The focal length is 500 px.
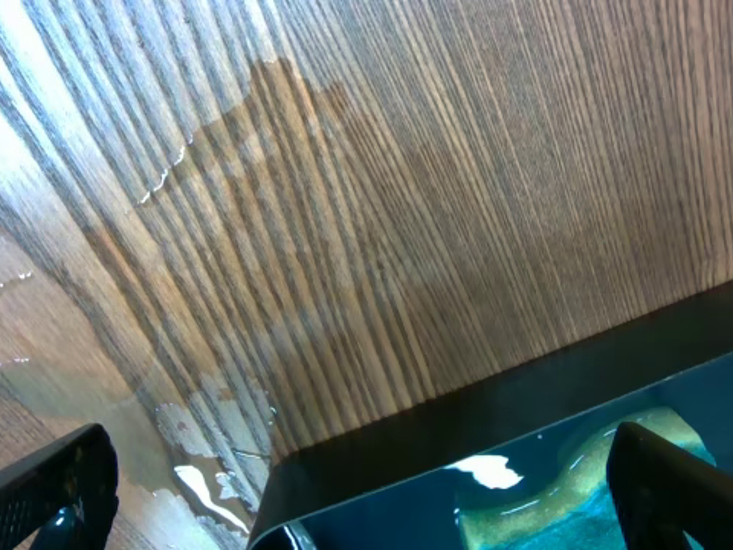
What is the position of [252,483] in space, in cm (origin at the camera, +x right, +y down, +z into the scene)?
(-5.0, 9.3, 21.9)

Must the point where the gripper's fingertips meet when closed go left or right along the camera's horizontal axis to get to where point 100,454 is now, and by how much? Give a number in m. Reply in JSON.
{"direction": "left", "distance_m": 0.048}

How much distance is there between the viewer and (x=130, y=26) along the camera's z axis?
14.9 centimetres

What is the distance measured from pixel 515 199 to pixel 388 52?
0.227 feet

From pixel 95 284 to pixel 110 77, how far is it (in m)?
0.072

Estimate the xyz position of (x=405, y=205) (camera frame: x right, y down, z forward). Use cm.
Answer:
(1.4, -2.5, 18.0)

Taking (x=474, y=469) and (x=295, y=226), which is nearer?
(x=295, y=226)

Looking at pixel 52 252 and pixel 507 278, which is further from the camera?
pixel 507 278

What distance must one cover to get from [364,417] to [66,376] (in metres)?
0.119

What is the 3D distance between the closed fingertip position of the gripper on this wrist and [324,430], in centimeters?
12.2

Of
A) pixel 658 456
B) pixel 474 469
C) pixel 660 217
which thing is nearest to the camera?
pixel 658 456

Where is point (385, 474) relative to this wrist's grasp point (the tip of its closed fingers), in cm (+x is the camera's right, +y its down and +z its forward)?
(0.9, 3.8, 8.3)

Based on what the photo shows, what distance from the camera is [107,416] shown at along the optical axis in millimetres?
197

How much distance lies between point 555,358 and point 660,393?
0.190 feet

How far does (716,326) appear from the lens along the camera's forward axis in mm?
185

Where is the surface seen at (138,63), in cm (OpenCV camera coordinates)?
(-7.1, -6.6, 15.2)

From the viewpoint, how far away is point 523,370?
0.207 m

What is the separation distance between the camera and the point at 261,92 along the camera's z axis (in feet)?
0.524

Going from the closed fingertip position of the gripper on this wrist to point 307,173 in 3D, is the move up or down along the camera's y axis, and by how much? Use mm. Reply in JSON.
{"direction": "up", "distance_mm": 69}

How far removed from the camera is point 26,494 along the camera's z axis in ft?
0.234

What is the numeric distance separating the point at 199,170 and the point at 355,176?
0.053 m

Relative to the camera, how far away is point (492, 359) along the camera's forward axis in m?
0.209

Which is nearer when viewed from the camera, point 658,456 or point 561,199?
point 658,456

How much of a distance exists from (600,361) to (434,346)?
0.064 meters

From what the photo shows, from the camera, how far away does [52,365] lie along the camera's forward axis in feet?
0.612

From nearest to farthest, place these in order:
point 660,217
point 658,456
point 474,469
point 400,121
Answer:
point 658,456 → point 400,121 → point 660,217 → point 474,469

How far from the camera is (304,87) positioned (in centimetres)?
16.1
